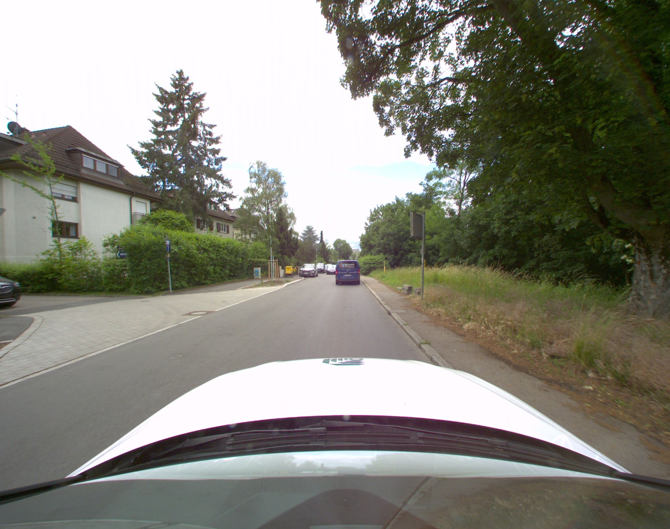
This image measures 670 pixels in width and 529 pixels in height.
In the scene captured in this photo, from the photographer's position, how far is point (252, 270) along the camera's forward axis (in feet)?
87.7

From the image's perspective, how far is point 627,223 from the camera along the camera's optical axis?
17.3 ft

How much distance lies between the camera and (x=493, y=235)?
1898 centimetres

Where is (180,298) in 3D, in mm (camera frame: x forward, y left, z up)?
(11614, 7373, -1623)

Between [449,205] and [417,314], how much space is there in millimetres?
19736

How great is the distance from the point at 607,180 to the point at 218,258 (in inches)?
813

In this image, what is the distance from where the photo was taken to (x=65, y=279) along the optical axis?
13040 millimetres

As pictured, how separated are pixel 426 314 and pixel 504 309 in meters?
2.18

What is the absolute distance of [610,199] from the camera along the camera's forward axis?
528 cm

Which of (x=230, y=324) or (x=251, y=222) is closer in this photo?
(x=230, y=324)

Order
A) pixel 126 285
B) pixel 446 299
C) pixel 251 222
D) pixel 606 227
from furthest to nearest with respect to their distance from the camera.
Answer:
1. pixel 251 222
2. pixel 126 285
3. pixel 446 299
4. pixel 606 227

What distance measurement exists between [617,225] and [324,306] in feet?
26.1

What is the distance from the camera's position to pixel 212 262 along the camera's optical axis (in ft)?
61.6

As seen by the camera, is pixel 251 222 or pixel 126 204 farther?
pixel 251 222

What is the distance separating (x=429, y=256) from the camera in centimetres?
2970

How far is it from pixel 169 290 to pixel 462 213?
21.3 m

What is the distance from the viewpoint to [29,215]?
16788 millimetres

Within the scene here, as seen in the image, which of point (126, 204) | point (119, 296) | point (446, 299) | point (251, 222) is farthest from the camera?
point (251, 222)

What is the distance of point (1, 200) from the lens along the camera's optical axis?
54.3 feet

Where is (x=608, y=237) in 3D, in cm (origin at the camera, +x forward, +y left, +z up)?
(581, -622, 58)

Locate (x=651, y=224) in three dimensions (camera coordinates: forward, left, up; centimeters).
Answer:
(507, -629, 78)

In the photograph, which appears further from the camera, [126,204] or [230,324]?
[126,204]

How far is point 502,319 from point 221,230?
39559 millimetres
